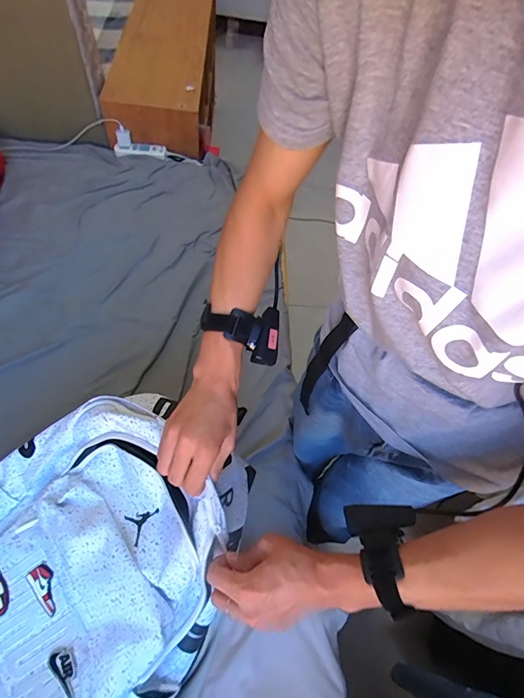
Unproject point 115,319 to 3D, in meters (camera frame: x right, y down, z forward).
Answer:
(-0.378, -0.076, 0.972)

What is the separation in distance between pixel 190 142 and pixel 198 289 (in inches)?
22.57

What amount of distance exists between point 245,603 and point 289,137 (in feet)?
1.388

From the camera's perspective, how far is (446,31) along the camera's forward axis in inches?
7.29

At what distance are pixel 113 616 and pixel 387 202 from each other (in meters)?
0.521

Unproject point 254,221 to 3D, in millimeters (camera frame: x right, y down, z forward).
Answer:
(-8, -137, 407)

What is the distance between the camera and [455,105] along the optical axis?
0.191 m

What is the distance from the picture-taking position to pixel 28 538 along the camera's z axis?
51.9cm

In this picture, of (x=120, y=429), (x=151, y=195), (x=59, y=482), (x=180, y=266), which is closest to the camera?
(x=120, y=429)

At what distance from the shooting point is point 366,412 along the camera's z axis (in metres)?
0.464

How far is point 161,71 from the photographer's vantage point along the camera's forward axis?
4.036 feet

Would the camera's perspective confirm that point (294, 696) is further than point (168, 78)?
No

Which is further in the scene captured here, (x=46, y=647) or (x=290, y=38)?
(x=46, y=647)

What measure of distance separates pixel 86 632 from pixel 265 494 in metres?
0.408

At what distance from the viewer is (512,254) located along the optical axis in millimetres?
207

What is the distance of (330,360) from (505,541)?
25.9 cm

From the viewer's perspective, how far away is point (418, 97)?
0.697 feet

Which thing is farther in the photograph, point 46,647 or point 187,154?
point 187,154

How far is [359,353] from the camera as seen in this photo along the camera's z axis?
445mm

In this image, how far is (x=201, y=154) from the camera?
1.294m

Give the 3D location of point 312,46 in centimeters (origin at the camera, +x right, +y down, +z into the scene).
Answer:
(3.3, -19.8, 24.7)

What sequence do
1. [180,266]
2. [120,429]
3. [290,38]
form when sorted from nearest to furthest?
1. [290,38]
2. [120,429]
3. [180,266]

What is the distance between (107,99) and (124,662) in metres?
1.358
